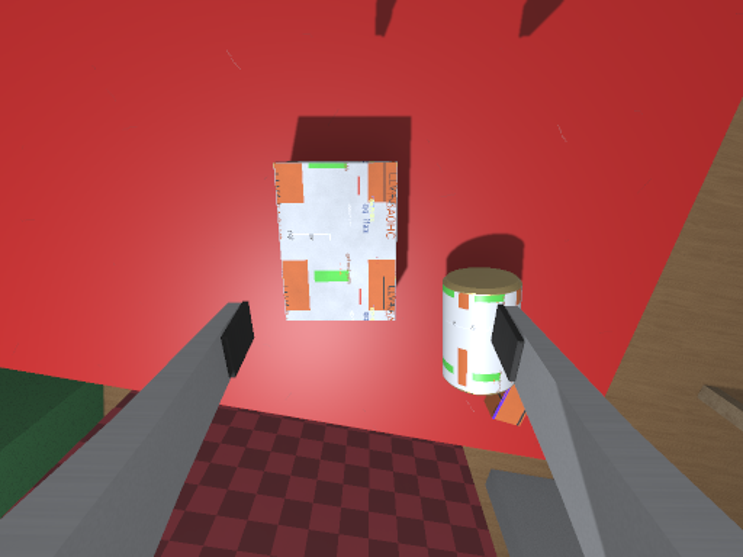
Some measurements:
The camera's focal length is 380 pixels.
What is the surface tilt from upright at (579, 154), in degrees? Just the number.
90
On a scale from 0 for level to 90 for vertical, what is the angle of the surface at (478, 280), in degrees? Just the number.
90
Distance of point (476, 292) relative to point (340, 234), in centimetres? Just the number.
13.0
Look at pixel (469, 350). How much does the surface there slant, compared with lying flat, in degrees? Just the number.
30
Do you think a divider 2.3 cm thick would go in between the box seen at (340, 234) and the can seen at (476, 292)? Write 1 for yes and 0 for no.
1
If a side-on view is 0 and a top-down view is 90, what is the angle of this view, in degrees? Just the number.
72
